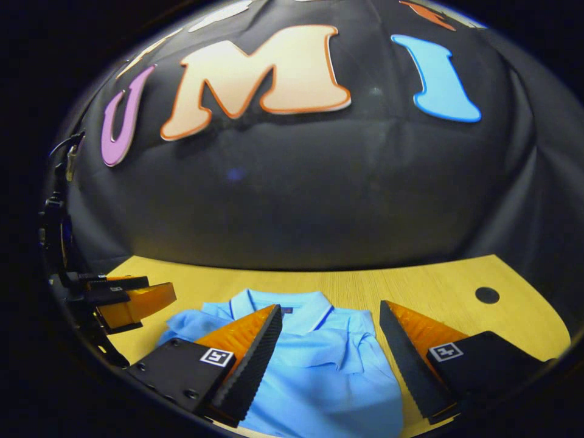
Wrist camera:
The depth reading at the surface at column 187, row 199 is 14 inches.
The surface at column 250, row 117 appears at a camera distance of 11 inches.
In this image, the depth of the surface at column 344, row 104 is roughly 10 inches.
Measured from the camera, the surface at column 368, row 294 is 12 inches away.
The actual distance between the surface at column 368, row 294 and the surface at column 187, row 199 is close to 16 inches.
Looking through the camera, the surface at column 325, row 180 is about 12 inches away.
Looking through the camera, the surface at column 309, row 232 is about 14 inches away.
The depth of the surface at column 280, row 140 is 11 inches.
